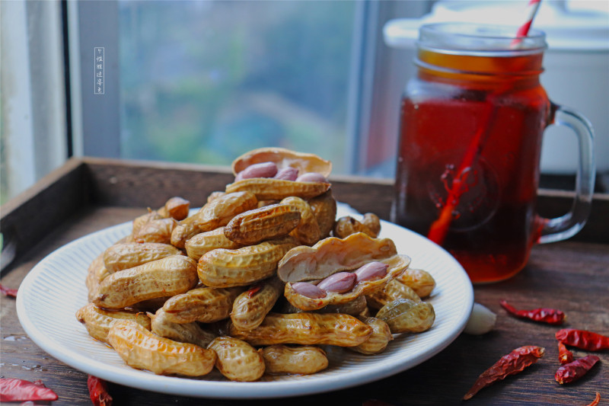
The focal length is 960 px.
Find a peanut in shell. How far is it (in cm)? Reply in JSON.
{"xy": [306, 330], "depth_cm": 39.5}
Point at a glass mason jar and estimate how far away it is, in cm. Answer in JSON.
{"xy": [481, 148], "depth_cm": 49.5}
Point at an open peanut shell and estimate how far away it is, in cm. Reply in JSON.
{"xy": [352, 294], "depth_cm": 40.1}
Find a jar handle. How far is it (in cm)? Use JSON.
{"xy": [581, 178], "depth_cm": 52.7}
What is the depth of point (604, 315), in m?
0.481
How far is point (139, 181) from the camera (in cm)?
61.1
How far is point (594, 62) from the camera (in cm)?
68.6
